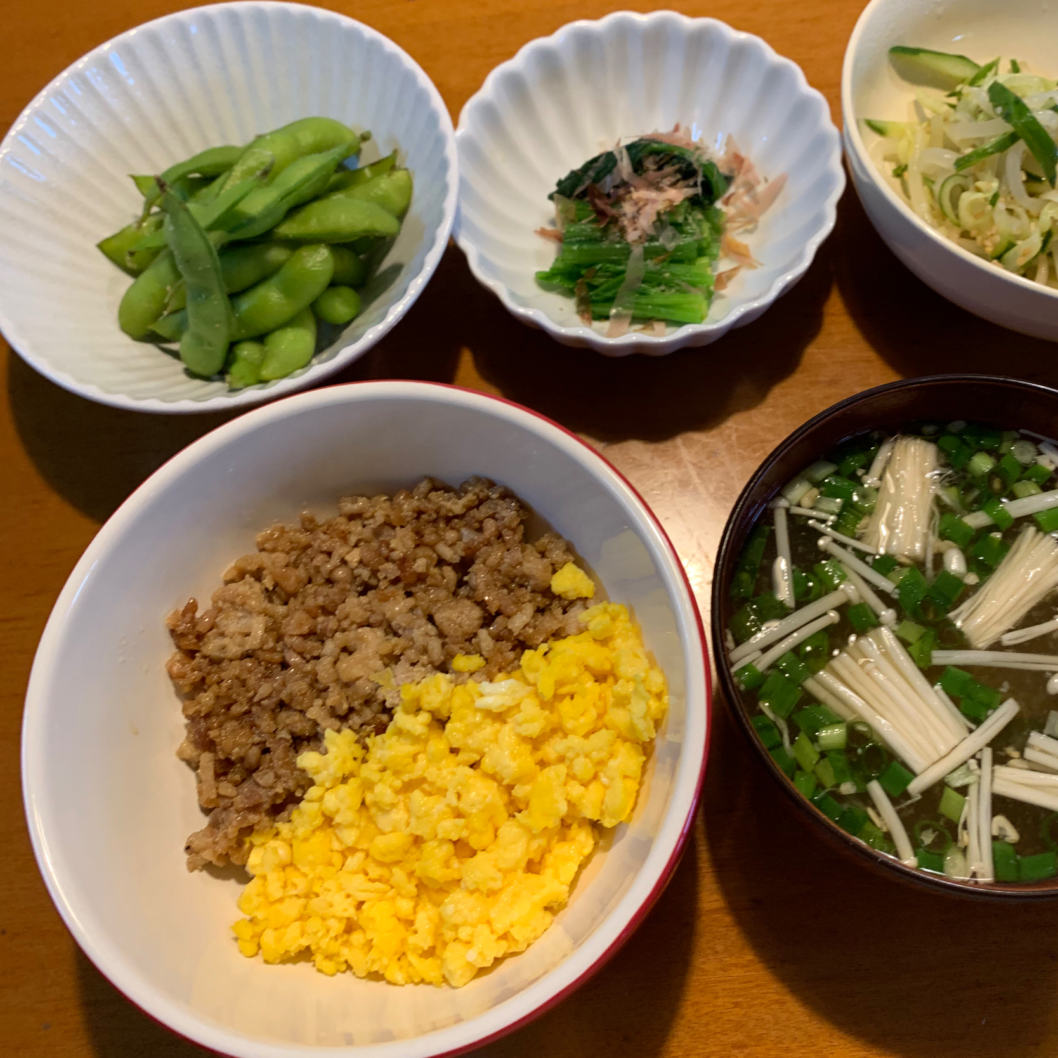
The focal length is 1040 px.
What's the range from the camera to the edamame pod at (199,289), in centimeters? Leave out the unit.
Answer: 24.3
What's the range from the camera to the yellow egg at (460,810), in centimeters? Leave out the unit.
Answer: 20.4
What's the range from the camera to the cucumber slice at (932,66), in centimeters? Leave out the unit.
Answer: 26.8
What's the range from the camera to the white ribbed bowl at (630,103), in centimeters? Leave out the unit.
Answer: 28.6
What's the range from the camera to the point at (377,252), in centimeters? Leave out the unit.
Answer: 26.5
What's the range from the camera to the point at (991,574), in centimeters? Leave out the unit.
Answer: 22.4
